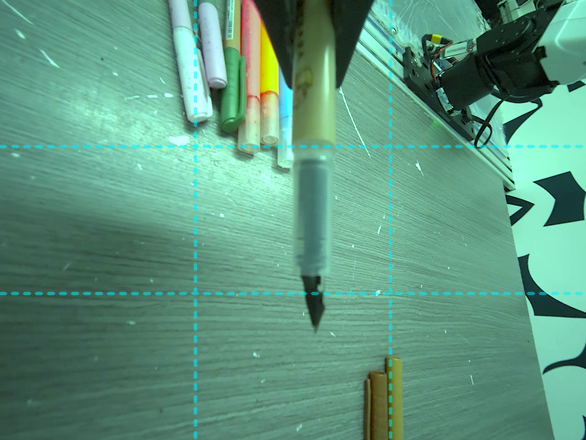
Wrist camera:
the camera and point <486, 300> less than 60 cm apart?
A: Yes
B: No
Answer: A: Yes
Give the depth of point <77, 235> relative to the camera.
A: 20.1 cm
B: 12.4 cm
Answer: B: 12.4 cm
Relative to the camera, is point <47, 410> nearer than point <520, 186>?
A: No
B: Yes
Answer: B: Yes
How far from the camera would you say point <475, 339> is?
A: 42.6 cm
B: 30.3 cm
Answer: B: 30.3 cm
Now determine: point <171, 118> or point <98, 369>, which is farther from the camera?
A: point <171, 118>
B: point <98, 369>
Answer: A: point <171, 118>
